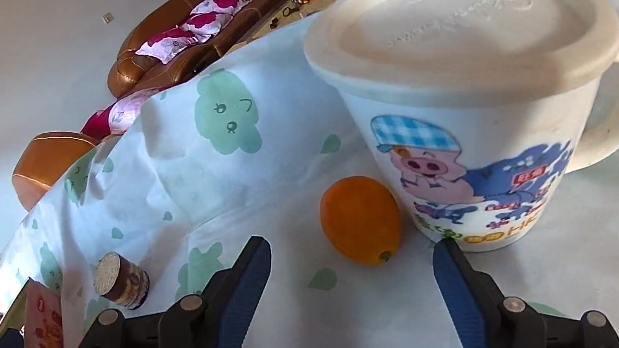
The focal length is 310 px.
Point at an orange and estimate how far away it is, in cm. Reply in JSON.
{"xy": [359, 214], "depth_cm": 12.3}
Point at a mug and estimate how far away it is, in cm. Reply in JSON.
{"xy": [466, 72], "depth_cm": 5.3}
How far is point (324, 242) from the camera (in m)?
0.151
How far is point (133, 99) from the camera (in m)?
1.099
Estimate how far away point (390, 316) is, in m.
0.116
